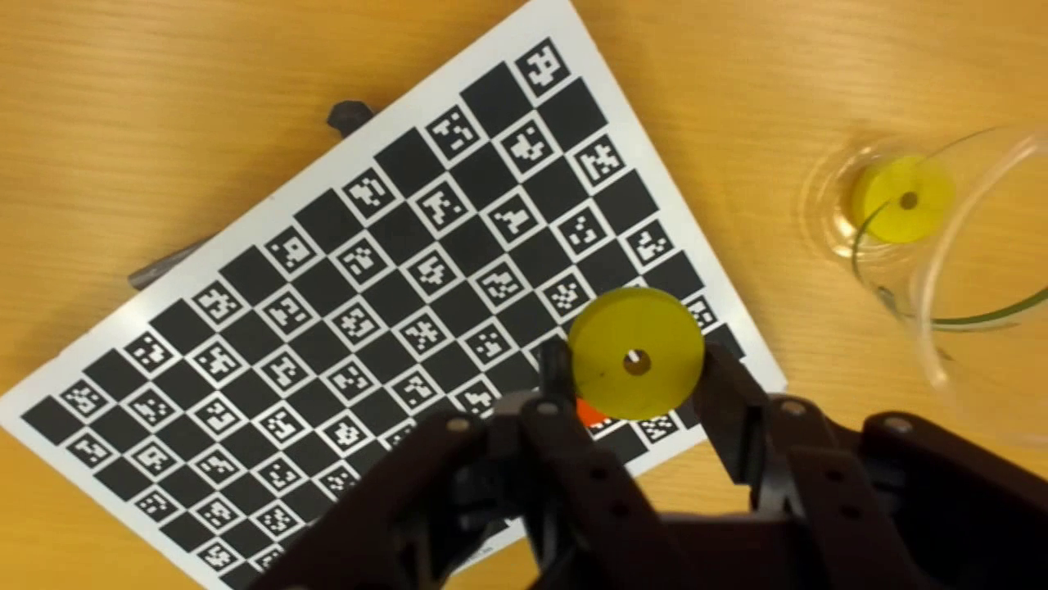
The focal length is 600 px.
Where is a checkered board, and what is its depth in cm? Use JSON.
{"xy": [362, 310], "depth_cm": 25.1}
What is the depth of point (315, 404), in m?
0.269
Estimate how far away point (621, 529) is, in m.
0.084
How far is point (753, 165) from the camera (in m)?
0.248
